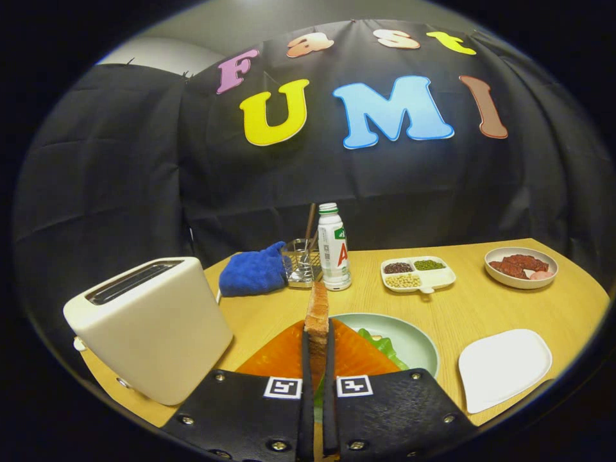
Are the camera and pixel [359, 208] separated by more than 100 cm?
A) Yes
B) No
B) No
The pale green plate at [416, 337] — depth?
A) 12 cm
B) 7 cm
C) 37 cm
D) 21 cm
D) 21 cm
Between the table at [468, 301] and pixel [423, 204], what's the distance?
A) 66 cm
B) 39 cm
B) 39 cm
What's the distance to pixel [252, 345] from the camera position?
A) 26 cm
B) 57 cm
A) 26 cm
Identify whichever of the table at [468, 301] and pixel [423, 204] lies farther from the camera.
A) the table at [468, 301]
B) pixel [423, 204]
B) pixel [423, 204]
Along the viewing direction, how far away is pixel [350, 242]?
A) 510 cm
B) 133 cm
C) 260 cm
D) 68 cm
D) 68 cm
